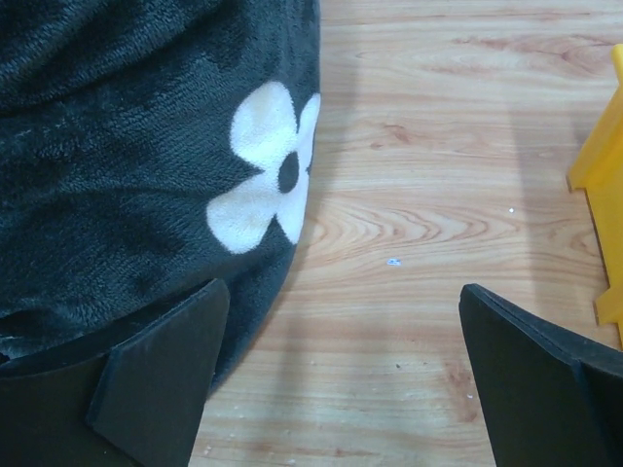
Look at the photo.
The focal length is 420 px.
How far does the point at (493, 377) lie from the point of view of this shot? (in cm) Round it.
11 cm from the camera.
What's the depth of the point at (463, 182) in this frame? (in cm) Round it.
Somewhere near 27 cm.
What distance is there between the point at (59, 326) and the point at (532, 225)? (in cm) Round it.
Approximately 25 cm.
Where along the depth axis is the point at (59, 326), counting from the camera? (in cm) Round it.
Close to 16 cm.
Does the point at (211, 127) or the point at (532, 225) sit farther from the camera?
Looks like the point at (532, 225).
I want to know how far the point at (500, 183) is from the camera. (in cm) Round it.
Roughly 27 cm from the viewpoint.
Along the viewing direction, how far away is the point at (272, 381)? (in cm) Round it.
It's 22 cm away.
